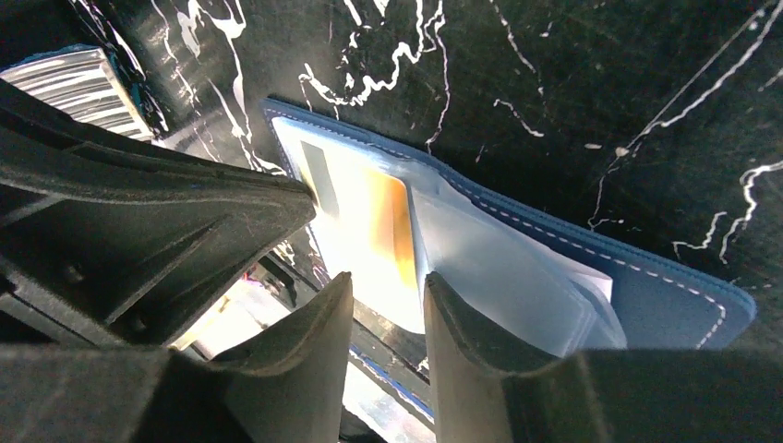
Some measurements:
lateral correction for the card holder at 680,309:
6.9 cm to the right
